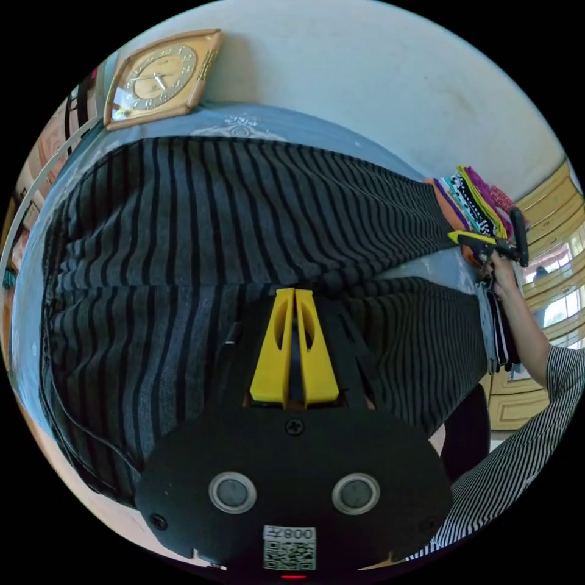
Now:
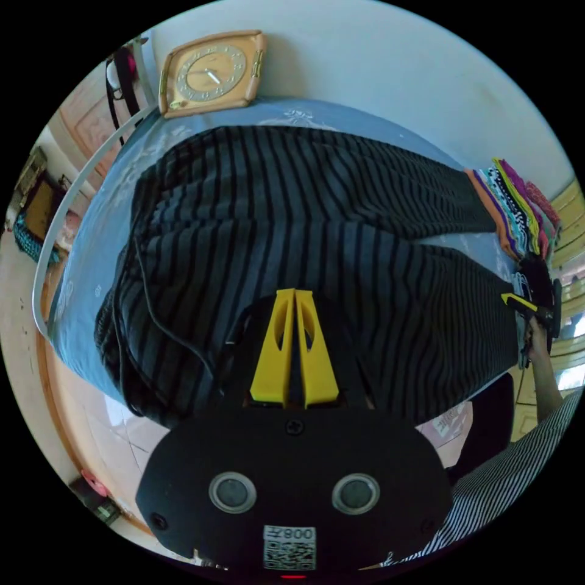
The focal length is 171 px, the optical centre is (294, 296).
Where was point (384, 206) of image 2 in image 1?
[331, 237]
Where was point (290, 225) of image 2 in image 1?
[197, 286]
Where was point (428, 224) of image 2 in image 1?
[386, 252]
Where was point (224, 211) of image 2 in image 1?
[118, 272]
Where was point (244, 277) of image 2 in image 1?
[147, 364]
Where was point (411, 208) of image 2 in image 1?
[366, 233]
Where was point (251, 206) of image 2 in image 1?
[150, 261]
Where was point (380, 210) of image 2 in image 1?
[325, 243]
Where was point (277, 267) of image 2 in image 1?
[181, 351]
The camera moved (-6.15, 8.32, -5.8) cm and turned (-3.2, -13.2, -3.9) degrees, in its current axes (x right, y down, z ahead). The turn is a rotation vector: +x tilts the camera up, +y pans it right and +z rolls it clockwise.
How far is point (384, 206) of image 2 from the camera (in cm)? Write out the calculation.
Same point in image 1: (331, 237)
Lens distortion: too large to triangulate
Depth by eye ≈ 30.9 cm
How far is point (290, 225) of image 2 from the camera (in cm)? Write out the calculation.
Same point in image 1: (197, 286)
Lens distortion: too large to triangulate
Depth by eye ≈ 25.8 cm
